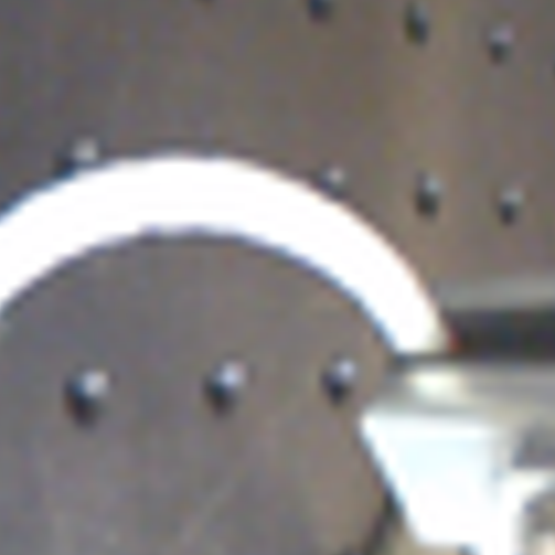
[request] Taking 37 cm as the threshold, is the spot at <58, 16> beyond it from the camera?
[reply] No
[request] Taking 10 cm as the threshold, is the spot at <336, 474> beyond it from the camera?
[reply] Yes
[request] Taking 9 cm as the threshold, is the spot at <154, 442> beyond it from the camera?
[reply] Yes
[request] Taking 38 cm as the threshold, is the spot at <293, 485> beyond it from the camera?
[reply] No
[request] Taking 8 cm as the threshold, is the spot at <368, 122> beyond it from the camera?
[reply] Yes
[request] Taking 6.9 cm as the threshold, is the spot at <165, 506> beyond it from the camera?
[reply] Yes
